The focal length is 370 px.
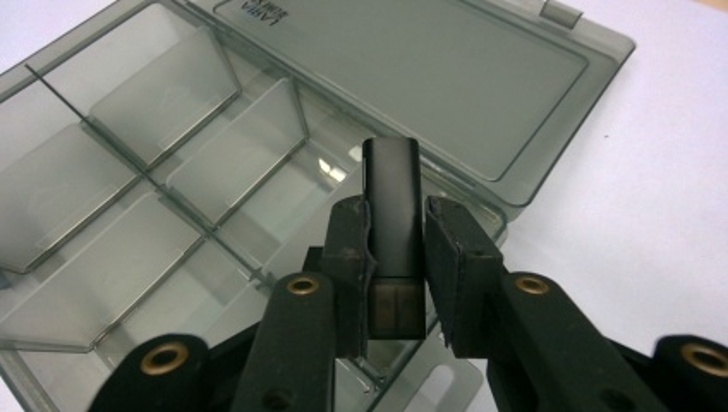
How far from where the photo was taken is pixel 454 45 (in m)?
0.20

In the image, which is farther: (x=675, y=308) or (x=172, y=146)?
(x=172, y=146)

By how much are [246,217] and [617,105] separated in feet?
0.61

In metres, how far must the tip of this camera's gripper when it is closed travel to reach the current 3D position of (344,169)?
0.07

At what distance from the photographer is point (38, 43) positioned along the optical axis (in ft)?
0.73

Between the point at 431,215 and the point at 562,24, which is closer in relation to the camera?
the point at 431,215

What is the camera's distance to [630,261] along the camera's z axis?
0.15 m

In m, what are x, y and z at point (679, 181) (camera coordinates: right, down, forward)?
(0.141, -0.011, 0.165)

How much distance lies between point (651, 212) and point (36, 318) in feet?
0.76

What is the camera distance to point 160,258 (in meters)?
0.14

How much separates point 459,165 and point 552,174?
0.143ft

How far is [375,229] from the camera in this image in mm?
92

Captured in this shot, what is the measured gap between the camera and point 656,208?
16.0 cm

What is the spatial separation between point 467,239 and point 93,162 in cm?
15.4

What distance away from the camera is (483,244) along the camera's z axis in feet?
0.24

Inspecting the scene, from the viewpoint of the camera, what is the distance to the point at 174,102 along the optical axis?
0.17 meters

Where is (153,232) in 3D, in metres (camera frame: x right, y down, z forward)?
(-0.076, 0.010, 0.135)

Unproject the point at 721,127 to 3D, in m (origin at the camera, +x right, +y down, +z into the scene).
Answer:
(0.170, -0.037, 0.176)

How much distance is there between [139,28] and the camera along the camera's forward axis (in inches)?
6.97

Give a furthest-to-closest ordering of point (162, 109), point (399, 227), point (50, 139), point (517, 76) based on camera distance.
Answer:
point (517, 76) > point (162, 109) > point (50, 139) > point (399, 227)

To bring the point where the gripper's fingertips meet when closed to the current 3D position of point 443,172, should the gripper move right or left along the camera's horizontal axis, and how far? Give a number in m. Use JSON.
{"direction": "right", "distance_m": 0.019}

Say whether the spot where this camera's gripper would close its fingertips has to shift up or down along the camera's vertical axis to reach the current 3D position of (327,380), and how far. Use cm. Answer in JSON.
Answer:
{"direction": "down", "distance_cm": 1.6}

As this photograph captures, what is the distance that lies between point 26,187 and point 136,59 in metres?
0.08

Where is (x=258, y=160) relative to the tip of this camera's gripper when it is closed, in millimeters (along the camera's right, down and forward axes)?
(-54, -26, 47)

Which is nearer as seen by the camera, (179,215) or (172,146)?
(179,215)

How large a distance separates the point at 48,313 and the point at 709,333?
0.758 ft

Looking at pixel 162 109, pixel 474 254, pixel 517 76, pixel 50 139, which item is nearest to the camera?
pixel 474 254
